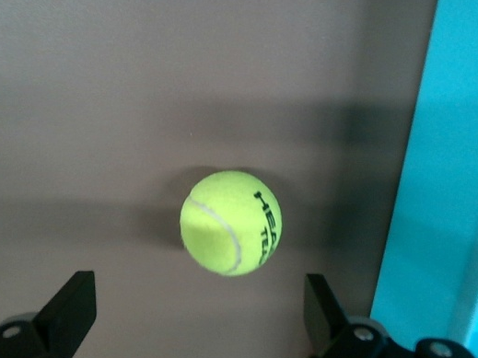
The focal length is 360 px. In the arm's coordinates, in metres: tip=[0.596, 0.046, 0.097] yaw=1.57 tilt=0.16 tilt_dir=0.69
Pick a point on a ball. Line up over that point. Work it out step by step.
Ball: pixel (230, 213)
Where the gripper would land: (199, 242)
Gap right in the image ≈ 0.017 m
Gap up in the image ≈ 0.017 m
Image right, in the arm's axes = (cos(yaw), sin(yaw)) = (cos(1.57), sin(1.57)) = (0.001, 1.000)
Image up, in the arm's axes = (-sin(yaw), cos(yaw)) = (-1.000, 0.001)
Move = gap right · image right + gap up · image up = 0.017 · (0.001, 1.000) + 0.017 · (-1.000, 0.001) = (-0.017, 0.017) m
Goal = tip + move = (0.596, 0.046) + (-0.017, 0.017) = (0.579, 0.063) m
Length of the move = √((-0.017)² + 0.017²) = 0.024 m
Lined up before the move (within 0.02 m)? 0.024 ≥ 0.02, so no
